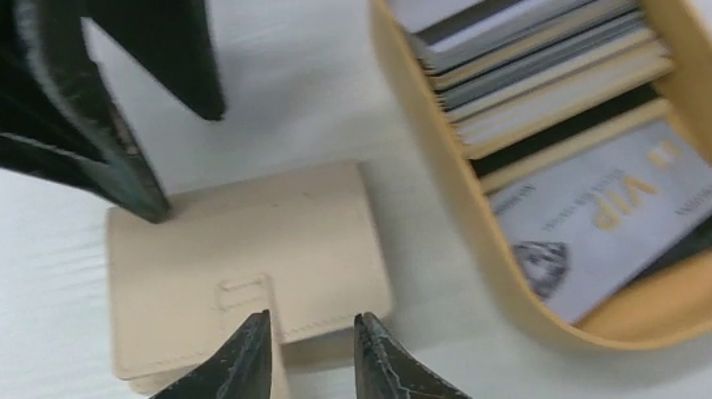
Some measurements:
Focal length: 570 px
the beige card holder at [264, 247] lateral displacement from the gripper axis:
left by 18mm
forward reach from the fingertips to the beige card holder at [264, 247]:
55mm
